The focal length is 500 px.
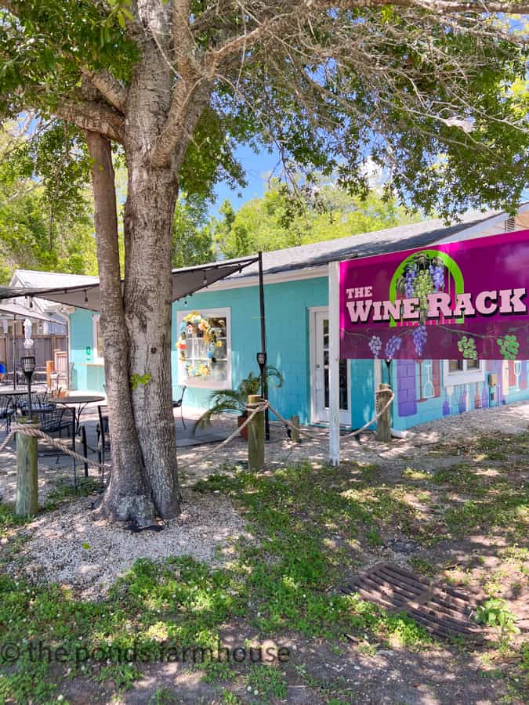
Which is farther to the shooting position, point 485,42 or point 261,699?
point 485,42

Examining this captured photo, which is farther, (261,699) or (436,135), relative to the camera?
(436,135)

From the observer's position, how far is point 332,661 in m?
2.79

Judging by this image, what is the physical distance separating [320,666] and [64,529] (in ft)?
8.90

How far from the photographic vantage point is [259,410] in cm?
626

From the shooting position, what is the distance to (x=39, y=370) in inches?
867

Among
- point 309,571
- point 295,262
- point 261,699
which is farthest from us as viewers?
point 295,262

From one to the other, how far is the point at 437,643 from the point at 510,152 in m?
5.96

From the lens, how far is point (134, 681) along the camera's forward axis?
260 cm

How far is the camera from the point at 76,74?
505 centimetres

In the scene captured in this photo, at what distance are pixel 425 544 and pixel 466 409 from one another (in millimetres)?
7002

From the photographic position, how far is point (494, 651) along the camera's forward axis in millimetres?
2920

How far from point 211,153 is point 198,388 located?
5823mm

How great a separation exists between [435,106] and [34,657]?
7.11 metres

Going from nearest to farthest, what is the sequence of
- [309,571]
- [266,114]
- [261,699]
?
1. [261,699]
2. [309,571]
3. [266,114]

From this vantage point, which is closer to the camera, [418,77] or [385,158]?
[418,77]

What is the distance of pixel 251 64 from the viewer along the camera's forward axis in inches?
250

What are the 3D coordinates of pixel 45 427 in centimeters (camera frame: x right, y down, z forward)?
(-299, 102, 689)

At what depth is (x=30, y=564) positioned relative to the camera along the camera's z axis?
3.90 metres

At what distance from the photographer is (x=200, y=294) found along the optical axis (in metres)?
12.0

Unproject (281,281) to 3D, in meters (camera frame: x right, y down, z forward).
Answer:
(0.34, -1.40, 9.98)

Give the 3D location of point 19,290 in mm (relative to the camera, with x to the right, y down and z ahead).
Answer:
(-4365, -1112, 9000)

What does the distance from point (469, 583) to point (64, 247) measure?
25903 mm
